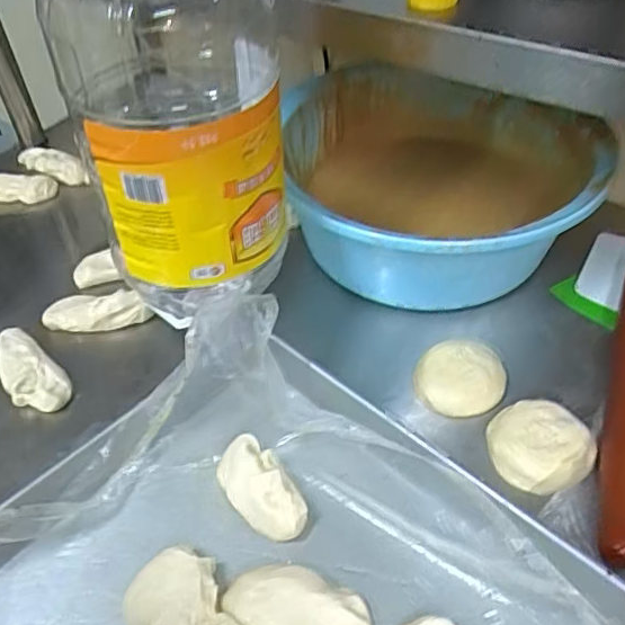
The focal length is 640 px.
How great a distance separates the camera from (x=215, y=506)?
0.532 meters

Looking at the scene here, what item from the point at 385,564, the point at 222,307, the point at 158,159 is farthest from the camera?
the point at 222,307

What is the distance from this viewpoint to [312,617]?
43.0 centimetres

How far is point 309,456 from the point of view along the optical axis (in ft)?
1.813

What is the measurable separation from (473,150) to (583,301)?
0.247m

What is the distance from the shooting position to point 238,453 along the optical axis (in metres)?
0.521

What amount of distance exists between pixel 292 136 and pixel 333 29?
12.3cm

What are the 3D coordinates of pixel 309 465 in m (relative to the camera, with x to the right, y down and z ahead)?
(-0.003, 0.134, 0.556)

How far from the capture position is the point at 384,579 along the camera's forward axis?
1.583 ft

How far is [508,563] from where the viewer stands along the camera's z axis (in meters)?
0.436

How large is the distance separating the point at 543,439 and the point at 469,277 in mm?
163

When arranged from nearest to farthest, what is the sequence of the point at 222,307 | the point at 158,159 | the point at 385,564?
1. the point at 158,159
2. the point at 385,564
3. the point at 222,307

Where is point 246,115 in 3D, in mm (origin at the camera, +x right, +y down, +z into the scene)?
(-44, -132, 429)

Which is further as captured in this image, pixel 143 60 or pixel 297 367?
pixel 297 367

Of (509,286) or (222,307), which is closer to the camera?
(222,307)

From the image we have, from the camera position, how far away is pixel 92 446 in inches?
20.64

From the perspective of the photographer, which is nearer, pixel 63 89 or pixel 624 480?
pixel 63 89

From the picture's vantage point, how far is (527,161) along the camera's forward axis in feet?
2.482

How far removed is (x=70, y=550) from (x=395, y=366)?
41.1cm

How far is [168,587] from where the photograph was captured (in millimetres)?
446

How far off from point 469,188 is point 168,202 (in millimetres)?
459

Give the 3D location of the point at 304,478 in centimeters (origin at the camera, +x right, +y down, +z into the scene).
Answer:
(-0.7, 14.4, 55.0)

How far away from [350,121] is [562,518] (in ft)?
1.717
